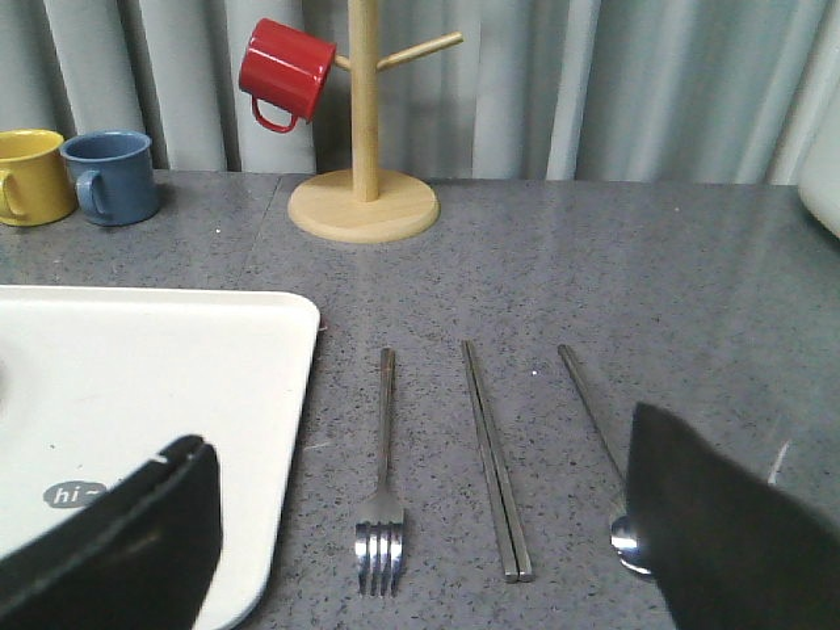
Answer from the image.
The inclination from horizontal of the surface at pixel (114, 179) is 88 deg.
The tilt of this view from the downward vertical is 55 deg.
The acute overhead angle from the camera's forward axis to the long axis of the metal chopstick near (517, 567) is 7 deg.
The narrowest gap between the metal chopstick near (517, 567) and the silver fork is 0.047 m.
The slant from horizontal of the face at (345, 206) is 1 deg.
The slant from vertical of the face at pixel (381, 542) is 85 deg.
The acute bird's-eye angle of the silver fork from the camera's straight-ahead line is 3 deg.
